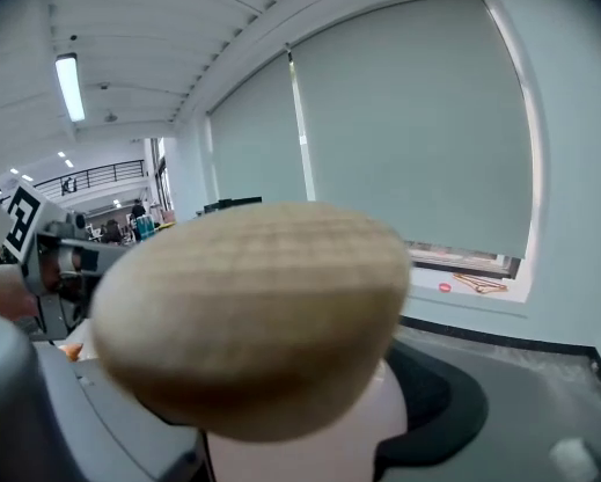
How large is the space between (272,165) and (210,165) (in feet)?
4.724

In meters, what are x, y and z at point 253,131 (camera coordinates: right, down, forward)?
(-0.570, -1.343, 1.910)

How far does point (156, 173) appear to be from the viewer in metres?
5.701

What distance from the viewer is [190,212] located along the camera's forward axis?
3.329 m

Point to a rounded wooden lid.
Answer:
[257,307]

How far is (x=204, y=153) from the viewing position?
8.191 feet

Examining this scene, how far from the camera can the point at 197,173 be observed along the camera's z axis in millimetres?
2660

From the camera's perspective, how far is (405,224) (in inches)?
47.26

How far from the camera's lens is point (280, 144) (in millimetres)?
1731

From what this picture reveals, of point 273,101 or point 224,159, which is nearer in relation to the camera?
point 273,101

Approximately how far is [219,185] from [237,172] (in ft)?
1.999

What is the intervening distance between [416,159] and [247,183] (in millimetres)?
1943

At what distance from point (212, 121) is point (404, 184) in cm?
293.7

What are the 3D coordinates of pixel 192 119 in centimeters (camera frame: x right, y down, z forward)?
(-179.9, -207.9, 235.3)

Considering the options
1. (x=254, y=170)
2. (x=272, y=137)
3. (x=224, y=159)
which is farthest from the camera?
(x=224, y=159)

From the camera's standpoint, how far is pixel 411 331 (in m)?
1.111

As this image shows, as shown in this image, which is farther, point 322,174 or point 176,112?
point 176,112

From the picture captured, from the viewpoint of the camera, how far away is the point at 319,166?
1.536m
